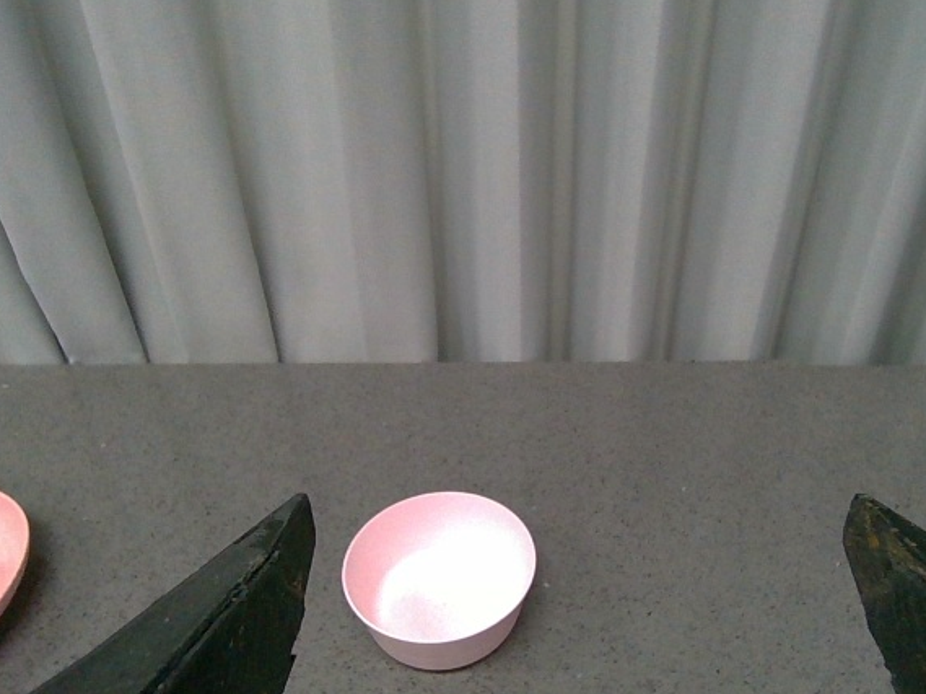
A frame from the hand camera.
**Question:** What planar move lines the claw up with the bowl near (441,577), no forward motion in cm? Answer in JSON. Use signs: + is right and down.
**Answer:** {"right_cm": -6, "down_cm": 27}

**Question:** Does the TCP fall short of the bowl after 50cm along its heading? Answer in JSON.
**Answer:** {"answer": false}

